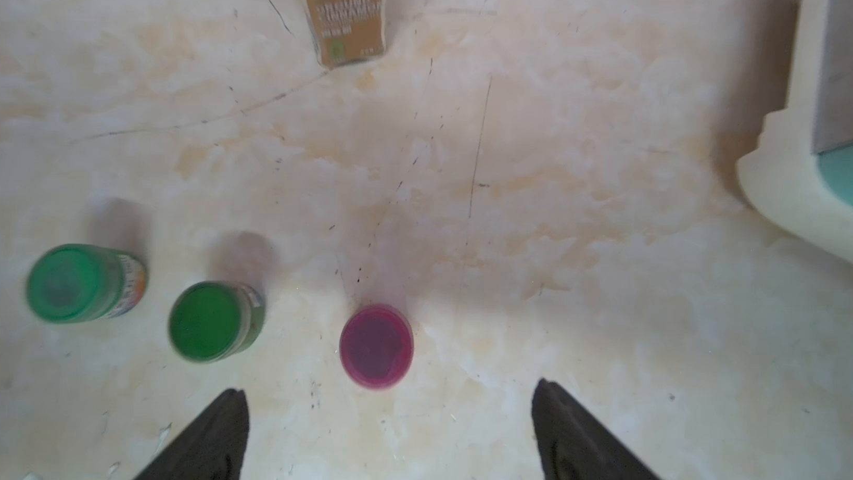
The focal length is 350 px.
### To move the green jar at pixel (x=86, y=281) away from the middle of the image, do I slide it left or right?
left

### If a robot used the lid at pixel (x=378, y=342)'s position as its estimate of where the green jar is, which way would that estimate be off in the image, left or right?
right

